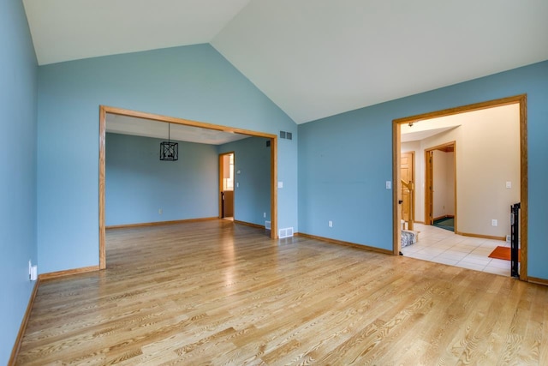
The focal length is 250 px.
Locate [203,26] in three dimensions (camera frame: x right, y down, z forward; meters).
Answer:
(-0.99, -2.19, 3.45)

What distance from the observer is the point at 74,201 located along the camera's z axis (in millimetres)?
3086

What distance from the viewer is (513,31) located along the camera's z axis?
2529 mm

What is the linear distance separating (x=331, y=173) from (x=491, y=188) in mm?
3395

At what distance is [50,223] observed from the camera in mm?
2949

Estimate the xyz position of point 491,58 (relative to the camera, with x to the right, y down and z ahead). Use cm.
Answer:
(253, -144, 287)

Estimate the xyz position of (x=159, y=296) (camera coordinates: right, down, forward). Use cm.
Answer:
(-114, 113, 246)

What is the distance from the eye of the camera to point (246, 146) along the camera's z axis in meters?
7.14

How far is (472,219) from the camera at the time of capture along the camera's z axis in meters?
5.37

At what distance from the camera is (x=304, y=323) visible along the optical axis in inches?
77.1

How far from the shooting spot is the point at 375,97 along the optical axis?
405 cm

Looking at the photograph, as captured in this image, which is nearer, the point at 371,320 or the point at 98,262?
the point at 371,320

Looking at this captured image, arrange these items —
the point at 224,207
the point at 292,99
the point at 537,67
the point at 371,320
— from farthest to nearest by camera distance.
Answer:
the point at 224,207 > the point at 292,99 > the point at 537,67 > the point at 371,320

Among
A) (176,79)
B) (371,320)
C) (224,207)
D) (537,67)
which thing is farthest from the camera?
(224,207)

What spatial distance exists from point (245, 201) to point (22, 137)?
536 centimetres

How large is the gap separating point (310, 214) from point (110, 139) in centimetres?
548

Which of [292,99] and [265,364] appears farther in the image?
[292,99]

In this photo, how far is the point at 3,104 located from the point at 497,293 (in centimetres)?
425

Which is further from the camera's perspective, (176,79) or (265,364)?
(176,79)

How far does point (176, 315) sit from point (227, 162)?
740 cm

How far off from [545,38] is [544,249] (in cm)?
224

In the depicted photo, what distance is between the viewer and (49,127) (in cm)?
295

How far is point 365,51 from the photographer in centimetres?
328
